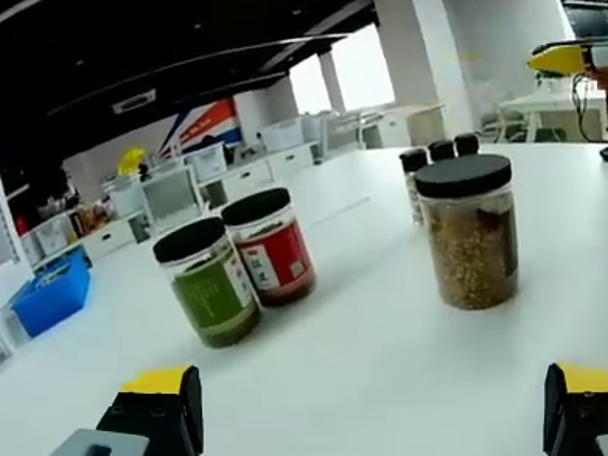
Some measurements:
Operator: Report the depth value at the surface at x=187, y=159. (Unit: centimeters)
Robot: 230.3cm
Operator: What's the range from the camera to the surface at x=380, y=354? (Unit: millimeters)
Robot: 257mm
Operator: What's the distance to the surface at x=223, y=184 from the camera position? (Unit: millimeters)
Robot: 2445mm
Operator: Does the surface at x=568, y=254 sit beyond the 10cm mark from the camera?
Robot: yes
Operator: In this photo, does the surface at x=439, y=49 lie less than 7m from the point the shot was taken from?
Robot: yes
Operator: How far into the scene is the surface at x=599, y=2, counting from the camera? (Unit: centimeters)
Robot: 48.9cm
